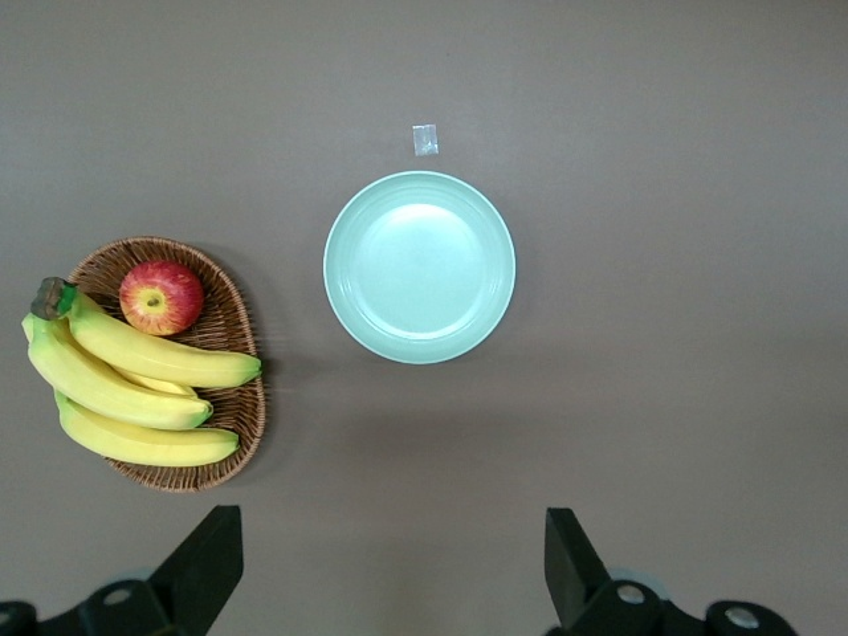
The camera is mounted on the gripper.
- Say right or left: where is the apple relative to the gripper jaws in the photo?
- left
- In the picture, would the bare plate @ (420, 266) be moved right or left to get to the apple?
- left
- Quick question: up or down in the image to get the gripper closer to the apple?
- up
